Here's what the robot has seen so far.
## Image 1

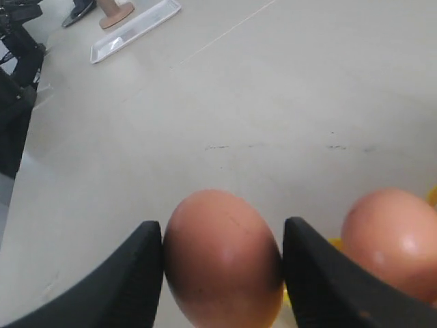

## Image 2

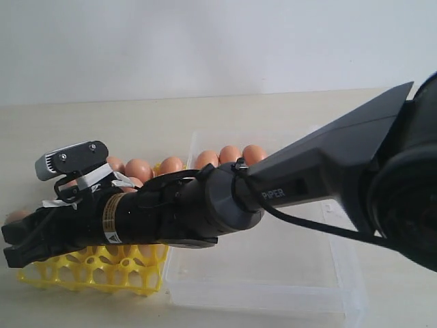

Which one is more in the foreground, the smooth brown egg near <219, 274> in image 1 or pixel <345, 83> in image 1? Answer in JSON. {"estimate": "smooth brown egg near <219, 274> in image 1"}
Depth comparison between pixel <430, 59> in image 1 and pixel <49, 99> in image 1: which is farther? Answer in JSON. {"estimate": "pixel <49, 99> in image 1"}
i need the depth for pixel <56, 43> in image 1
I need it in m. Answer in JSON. {"estimate_m": 1.212}
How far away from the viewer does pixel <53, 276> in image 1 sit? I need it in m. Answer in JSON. {"estimate_m": 0.319}
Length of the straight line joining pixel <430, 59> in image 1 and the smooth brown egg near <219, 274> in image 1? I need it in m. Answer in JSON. {"estimate_m": 0.299}
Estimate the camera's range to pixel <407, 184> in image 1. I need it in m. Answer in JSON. {"estimate_m": 0.224}
